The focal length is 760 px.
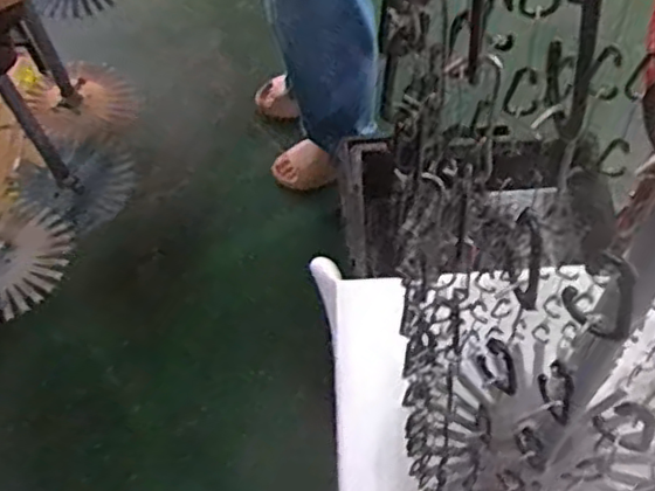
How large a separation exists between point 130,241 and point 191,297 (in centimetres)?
18.6

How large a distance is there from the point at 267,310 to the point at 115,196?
1.664 ft

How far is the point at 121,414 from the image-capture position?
161.4 centimetres

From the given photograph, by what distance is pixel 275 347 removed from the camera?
5.464 feet

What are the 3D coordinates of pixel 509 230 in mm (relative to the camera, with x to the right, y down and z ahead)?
(151, -12, 631)

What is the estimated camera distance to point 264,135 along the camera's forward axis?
5.723 ft

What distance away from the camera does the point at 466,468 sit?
2.165 feet

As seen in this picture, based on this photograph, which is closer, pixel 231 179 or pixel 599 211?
pixel 599 211

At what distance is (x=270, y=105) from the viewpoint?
5.894 feet

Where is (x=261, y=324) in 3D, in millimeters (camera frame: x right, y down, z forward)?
(-145, 174, 1670)

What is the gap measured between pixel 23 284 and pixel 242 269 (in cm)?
66.3

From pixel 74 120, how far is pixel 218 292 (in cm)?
47.8

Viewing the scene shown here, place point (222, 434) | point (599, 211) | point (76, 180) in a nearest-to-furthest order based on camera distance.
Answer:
1. point (599, 211)
2. point (76, 180)
3. point (222, 434)

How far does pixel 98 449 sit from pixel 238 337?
1.221 ft

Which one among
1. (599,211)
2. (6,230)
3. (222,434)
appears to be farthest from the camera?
(222,434)

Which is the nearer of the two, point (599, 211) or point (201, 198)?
point (599, 211)

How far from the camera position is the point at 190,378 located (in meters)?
1.646

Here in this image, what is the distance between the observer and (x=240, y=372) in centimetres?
165.6

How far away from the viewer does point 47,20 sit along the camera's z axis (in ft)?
4.434

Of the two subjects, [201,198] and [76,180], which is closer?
[76,180]

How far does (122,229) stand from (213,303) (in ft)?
0.893

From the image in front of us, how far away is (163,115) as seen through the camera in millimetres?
1846

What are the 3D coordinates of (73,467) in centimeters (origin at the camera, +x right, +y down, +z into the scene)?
(-53.0, 46.2, 157.9)
